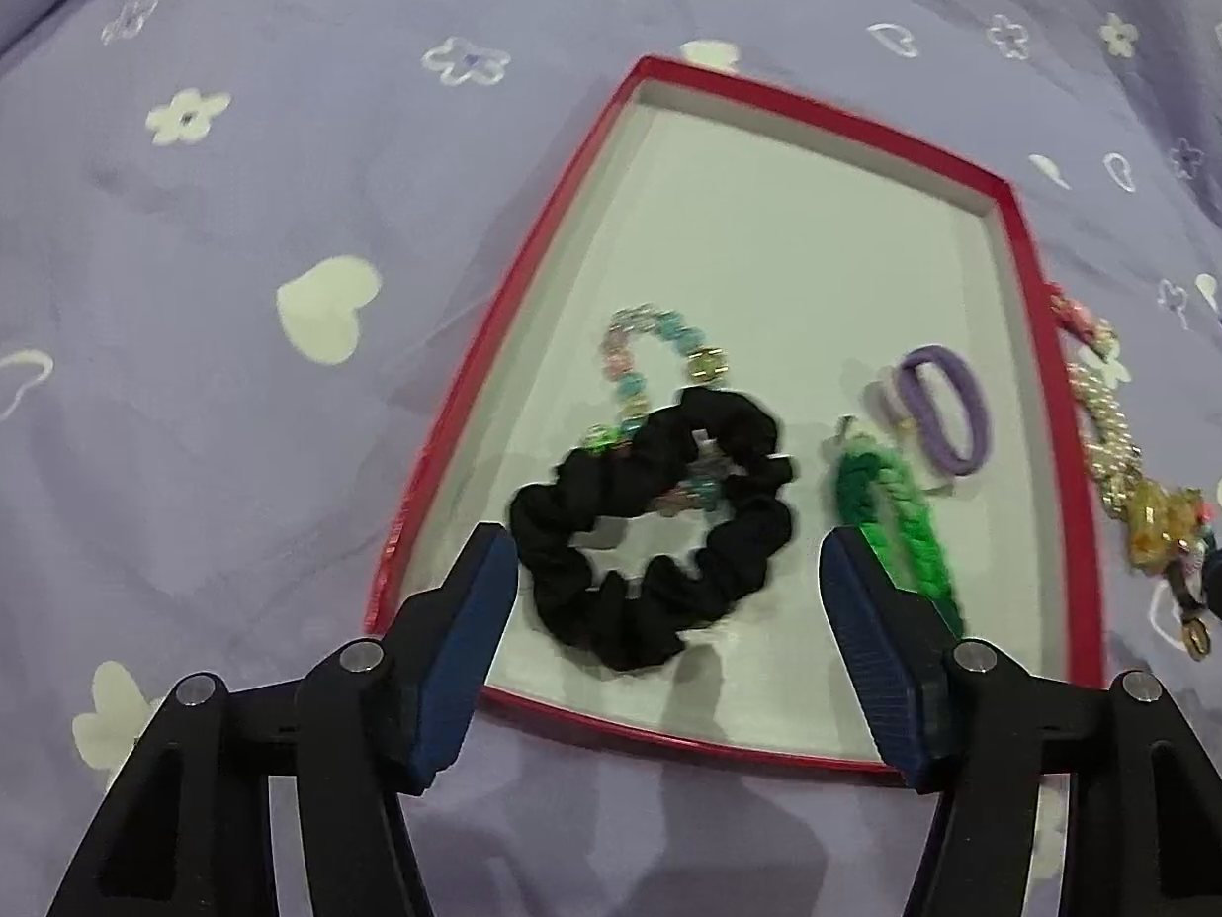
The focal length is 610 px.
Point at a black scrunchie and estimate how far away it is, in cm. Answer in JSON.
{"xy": [622, 630], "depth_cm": 14.3}
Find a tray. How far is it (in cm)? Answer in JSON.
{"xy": [825, 241], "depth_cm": 26.4}
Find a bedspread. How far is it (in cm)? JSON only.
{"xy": [242, 148], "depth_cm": 19.9}
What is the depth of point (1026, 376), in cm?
23.5
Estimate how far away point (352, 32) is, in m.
0.248
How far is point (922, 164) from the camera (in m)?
0.294
